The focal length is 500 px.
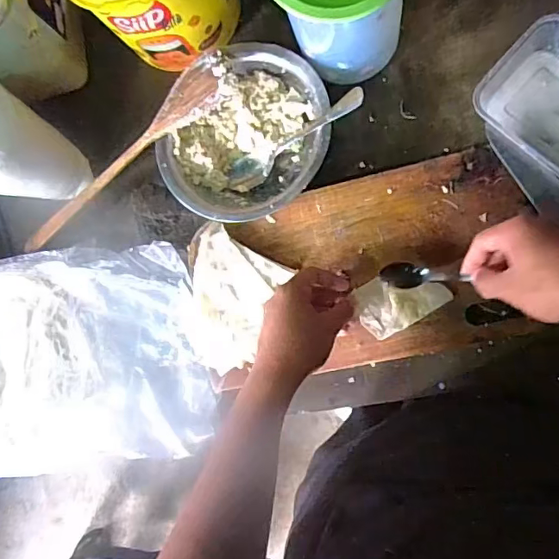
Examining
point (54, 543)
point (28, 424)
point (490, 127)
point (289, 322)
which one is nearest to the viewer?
point (289, 322)

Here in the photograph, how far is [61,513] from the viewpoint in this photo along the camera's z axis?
1473 mm

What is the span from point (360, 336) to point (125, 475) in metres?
1.199

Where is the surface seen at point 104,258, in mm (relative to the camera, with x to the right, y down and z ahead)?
(-203, -25, 580)

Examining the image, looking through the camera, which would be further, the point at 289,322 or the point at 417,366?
the point at 417,366

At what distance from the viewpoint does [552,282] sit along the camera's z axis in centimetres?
34.1

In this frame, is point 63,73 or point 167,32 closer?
point 167,32

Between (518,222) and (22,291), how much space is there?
513 mm

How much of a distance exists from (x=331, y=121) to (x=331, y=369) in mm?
255

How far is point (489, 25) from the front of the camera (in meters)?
0.519

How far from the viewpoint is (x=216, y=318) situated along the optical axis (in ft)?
1.739

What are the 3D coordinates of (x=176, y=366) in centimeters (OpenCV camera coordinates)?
(-11.7, 9.8, 56.5)

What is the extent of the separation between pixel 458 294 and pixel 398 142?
17.6 cm

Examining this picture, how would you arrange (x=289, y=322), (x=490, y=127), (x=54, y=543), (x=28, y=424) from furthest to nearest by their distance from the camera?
1. (x=54, y=543)
2. (x=28, y=424)
3. (x=490, y=127)
4. (x=289, y=322)

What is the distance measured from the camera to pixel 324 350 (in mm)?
447

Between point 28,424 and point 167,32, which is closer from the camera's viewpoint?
point 167,32

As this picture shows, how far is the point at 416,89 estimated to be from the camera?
1.764ft

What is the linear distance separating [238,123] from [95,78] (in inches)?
8.07

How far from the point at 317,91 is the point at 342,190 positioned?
0.103 metres

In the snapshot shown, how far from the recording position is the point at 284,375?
42.7 cm

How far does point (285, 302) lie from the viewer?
459 millimetres

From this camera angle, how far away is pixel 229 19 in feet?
1.824

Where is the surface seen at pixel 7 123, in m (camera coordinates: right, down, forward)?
(-0.278, -0.159, 0.510)
